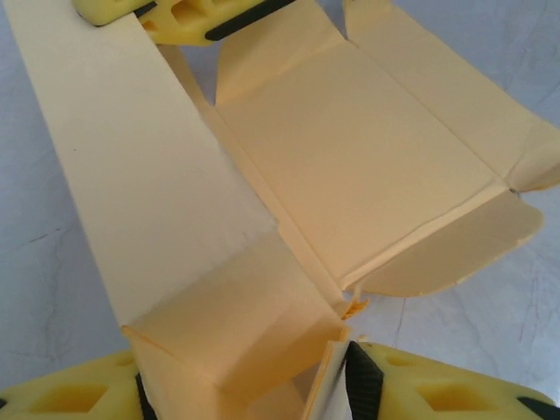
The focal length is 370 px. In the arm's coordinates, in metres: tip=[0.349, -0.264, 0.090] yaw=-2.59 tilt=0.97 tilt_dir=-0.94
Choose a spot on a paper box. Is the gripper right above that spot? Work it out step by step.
Paper box: at (385, 155)
Going straight down, the gripper lands at: (277, 386)
Error right in the picture ≈ 0.060 m
Error up in the picture ≈ 0.107 m
Picture right, in the arm's axes = (cos(yaw), sin(yaw)) = (cos(-2.59), sin(-2.59)) = (-0.852, -0.524)
Picture up, in the arm's axes = (-sin(yaw), cos(yaw)) = (0.524, -0.852)
Move = error right × picture right + error up × picture up = 0.060 × (-0.852, -0.524) + 0.107 × (0.524, -0.852) = (0.005, -0.123) m
New position = tip + move = (0.349, -0.264) + (0.005, -0.123) = (0.354, -0.387) m
Distance to move = √(0.005² + (-0.123)²) = 0.123 m
Lined up (within 0.02 m)? 0.123 ≥ 0.02, so no
